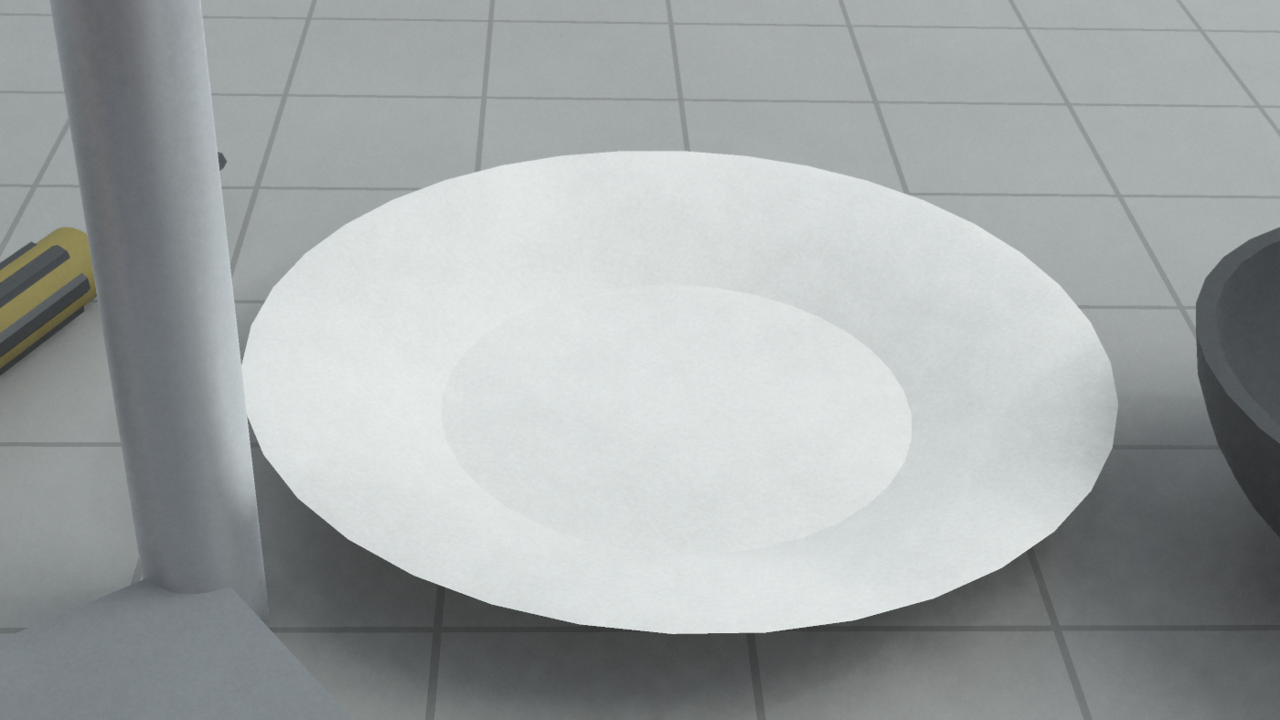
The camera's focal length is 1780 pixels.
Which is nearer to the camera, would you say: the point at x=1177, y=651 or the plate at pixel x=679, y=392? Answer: the point at x=1177, y=651
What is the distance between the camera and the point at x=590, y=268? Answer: 13.2 in
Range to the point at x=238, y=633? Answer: 9.4 in
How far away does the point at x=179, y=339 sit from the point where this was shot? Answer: 8.8 in
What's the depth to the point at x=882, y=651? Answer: 10.1 in
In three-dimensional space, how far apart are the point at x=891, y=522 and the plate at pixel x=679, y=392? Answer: 2.0 in
